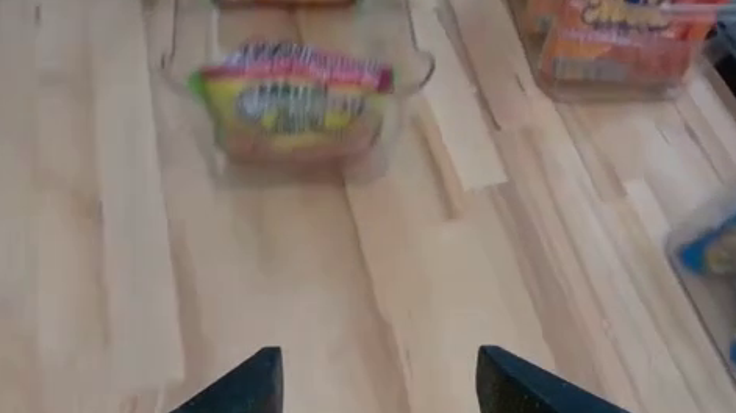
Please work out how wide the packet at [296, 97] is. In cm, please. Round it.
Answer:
About 8 cm across.
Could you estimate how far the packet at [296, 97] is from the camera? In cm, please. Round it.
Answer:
I'd say 33 cm.
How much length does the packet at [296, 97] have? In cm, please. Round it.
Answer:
around 12 cm
